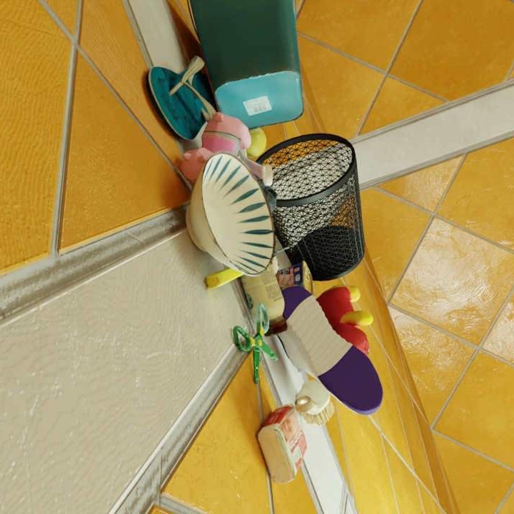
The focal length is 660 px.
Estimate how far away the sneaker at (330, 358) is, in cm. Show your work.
Edge pixels: (281, 292), (381, 403)
Actual size parallel to the image plane ≈ 24.9 cm
Size in pixels = √((381 − 281)² + (403 − 292)²) = 149 px
Depth = focal length × actual size / size in pixels = 660 × 24.9 / 149 = 110.3 cm
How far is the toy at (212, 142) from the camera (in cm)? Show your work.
Edge pixels: (179, 169), (245, 125)
Actual size parallel to the image plane ≈ 11.9 cm
Size in pixels = √((245 − 179)² + (169 − 125)²) = 79 px
Depth = focal length × actual size / size in pixels = 660 × 11.9 / 79 = 99.4 cm
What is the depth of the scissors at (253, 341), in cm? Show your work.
Edge pixels: (263, 304), (256, 383)
Actual size parallel to the image plane ≈ 11.9 cm
Size in pixels = √((263 − 256)² + (383 − 304)²) = 79 px
Depth = focal length × actual size / size in pixels = 660 × 11.9 / 79 = 99.4 cm
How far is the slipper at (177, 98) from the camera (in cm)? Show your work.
Edge pixels: (169, 69), (188, 140)
Actual size parallel to the image plane ≈ 11.6 cm
Size in pixels = √((188 − 169)² + (140 − 69)²) = 73 px
Depth = focal length × actual size / size in pixels = 660 × 11.6 / 73 = 104.9 cm
